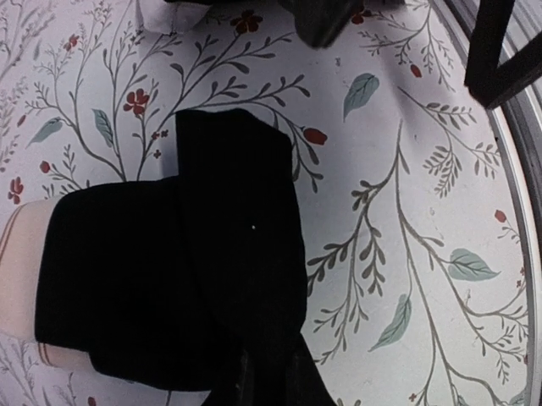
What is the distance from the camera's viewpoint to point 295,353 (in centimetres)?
7.6

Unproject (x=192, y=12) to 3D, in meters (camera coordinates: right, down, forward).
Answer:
(-0.040, -0.097, 0.125)

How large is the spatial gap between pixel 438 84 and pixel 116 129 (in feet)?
0.556

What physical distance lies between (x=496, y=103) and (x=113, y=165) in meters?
0.169

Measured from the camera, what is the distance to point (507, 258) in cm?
11.0

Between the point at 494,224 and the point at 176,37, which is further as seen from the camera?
the point at 176,37

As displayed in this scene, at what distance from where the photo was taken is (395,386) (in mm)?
103

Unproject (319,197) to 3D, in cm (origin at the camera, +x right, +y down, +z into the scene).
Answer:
(2.1, -0.1, 12.0)

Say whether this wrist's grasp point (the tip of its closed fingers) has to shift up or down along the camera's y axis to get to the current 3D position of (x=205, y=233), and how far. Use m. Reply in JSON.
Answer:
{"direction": "up", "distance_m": 0.041}

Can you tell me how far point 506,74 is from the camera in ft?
0.242

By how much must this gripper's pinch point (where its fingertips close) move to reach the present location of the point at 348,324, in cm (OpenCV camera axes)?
(3.3, 0.1, 1.6)

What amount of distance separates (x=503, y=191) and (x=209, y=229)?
143mm

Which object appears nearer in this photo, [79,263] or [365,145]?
[79,263]

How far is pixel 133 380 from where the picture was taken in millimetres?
97

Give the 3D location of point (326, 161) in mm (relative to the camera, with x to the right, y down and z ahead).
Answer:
(25, -16, 122)

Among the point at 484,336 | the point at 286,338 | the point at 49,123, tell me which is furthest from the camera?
the point at 49,123

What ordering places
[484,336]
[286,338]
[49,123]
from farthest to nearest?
1. [49,123]
2. [484,336]
3. [286,338]

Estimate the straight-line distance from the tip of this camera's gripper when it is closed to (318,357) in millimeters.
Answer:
29

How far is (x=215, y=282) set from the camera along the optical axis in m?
0.088

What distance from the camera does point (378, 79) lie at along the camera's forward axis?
0.129m

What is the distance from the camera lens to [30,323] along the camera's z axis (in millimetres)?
85

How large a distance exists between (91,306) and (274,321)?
6.9cm

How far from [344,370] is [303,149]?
0.098 metres

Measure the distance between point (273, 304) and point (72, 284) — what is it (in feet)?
0.250

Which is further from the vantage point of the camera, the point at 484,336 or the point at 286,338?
the point at 484,336

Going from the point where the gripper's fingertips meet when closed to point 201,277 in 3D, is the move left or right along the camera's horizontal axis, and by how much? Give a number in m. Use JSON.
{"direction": "left", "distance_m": 0.023}

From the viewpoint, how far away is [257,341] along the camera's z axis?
0.263 feet
